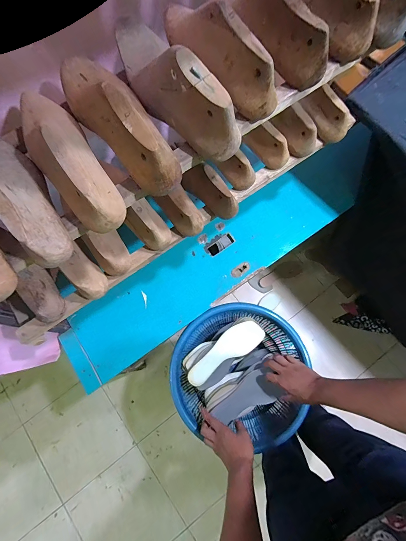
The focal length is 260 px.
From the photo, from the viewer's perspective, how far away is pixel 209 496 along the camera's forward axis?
1133 mm

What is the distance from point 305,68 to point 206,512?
1522 millimetres

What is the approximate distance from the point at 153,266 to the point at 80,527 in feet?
4.01

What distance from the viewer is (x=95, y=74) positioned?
1.171 ft

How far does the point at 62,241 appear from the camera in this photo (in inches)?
12.14

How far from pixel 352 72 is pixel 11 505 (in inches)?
77.71

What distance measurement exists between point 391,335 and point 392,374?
0.18 m

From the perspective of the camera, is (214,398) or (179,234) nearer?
(179,234)

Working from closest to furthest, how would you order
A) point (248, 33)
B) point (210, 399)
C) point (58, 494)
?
point (248, 33) → point (210, 399) → point (58, 494)

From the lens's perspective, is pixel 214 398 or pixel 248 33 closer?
pixel 248 33

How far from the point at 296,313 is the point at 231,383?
2.267ft

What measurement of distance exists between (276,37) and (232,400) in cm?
75.7

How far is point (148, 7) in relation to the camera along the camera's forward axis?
509 mm

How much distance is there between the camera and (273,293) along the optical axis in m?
1.31

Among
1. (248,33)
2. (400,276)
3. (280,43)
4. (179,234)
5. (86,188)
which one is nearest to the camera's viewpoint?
(86,188)

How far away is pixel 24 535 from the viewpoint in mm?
1121

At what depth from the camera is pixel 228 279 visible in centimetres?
76.3

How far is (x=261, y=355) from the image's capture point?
866 mm

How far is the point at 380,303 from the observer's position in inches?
44.18

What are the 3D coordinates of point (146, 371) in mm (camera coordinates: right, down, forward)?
(-272, 482, 1241)

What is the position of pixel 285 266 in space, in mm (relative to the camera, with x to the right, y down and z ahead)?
(421, -23, 1330)

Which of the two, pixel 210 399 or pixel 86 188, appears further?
pixel 210 399

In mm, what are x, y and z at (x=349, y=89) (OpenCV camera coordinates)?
(329, -406, 581)
